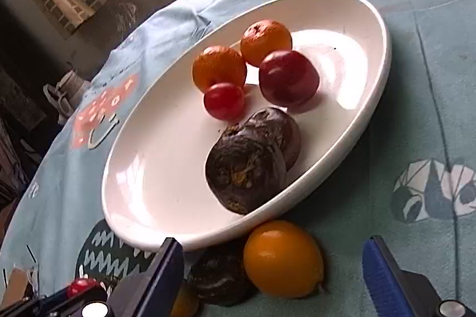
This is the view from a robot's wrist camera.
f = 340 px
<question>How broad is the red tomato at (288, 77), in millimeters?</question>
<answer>40 mm.</answer>
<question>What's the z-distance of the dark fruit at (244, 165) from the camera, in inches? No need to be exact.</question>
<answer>7 in.</answer>
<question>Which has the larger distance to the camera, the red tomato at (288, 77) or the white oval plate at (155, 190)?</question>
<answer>The white oval plate.</answer>
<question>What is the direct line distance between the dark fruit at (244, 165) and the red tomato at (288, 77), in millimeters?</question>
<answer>74 mm.</answer>
